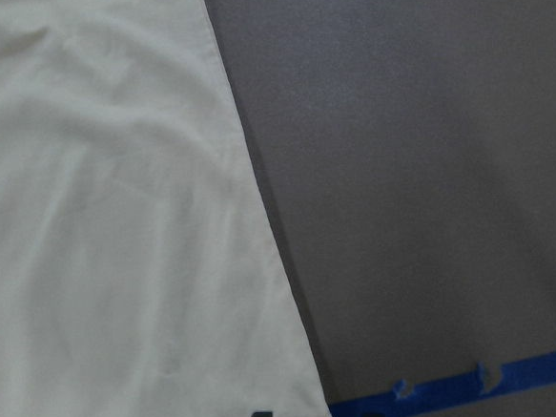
Query: How far away does the surface at <38, 38> sit from the point where this was shot (m)? Roughly is fine.
Result: 0.21 m.
Query: Tell me the distance from the viewpoint to the surface at <43, 354>. (in m) Roughly is fine.
Result: 0.17 m.
Query: Between the surface at <38, 123> and the surface at <383, 381>, what's closest to the camera?
Result: The surface at <383, 381>.
Query: I'm wondering how far the surface at <38, 123> is from the surface at <38, 38>. (in m) Roughly is fine.
Result: 0.04 m.
Query: Is the surface at <426, 54> out past 0.09 m from the camera? Return a boolean.
Result: True
Query: Tell me how far into the scene the surface at <502, 233> sits, measured from the camera. (in m) Roughly is fine.
Result: 0.17 m.
Query: For the log: distance between the surface at <43, 354> and the surface at <383, 381> (m)? Roughly is fine.
Result: 0.13 m.
Query: how far the surface at <502, 233> from the surface at <426, 54>
(in m) Roughly is fine.
Result: 0.08 m.
